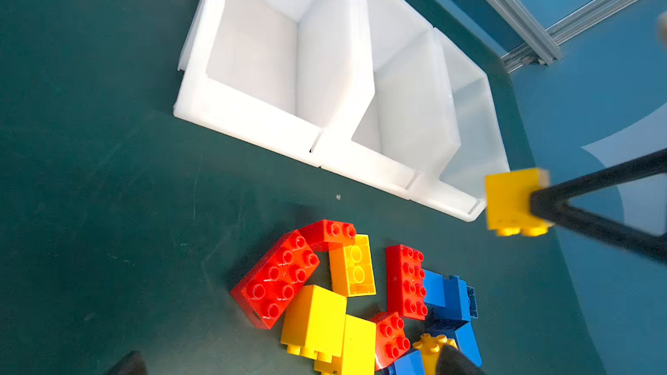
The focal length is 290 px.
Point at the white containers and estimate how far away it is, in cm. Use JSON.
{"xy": [252, 119], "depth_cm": 20.2}
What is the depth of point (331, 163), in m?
0.24
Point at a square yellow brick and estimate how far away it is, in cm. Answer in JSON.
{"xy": [512, 200], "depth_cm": 20.0}
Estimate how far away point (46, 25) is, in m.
0.18
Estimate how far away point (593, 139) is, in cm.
63.1
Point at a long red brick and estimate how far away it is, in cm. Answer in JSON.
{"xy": [275, 281], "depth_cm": 19.8}
